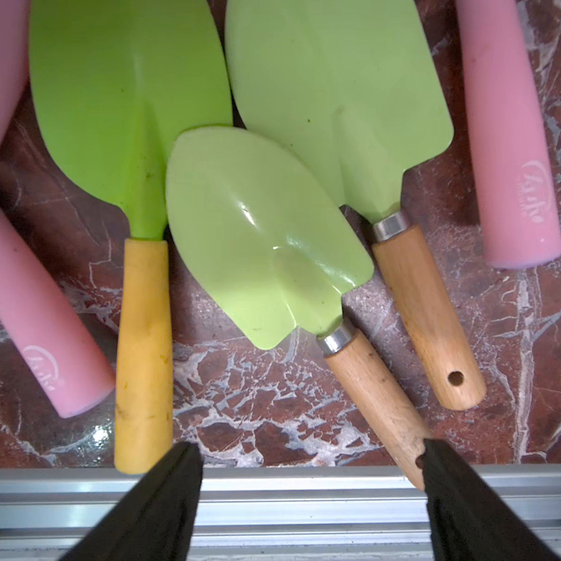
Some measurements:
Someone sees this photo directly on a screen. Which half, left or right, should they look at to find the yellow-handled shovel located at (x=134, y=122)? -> Left
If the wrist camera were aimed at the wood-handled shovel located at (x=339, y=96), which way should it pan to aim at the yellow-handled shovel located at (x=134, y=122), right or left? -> Left
